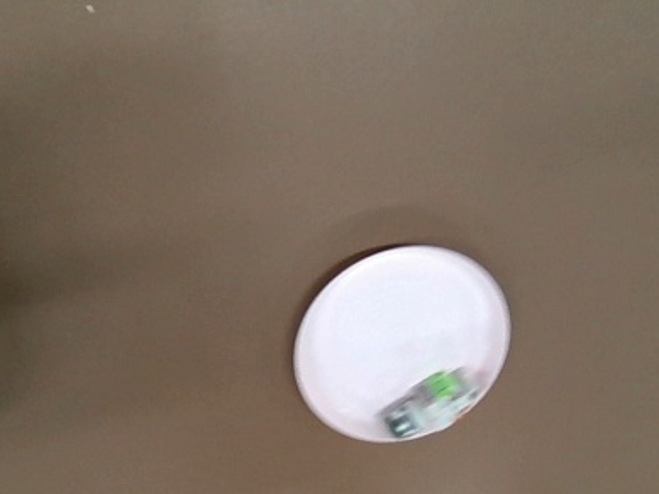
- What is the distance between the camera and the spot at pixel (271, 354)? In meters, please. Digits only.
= 0.553
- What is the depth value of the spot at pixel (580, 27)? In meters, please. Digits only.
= 0.512
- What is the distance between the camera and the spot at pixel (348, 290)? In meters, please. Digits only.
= 0.541
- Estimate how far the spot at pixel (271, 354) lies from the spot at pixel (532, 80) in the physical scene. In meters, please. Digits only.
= 0.301
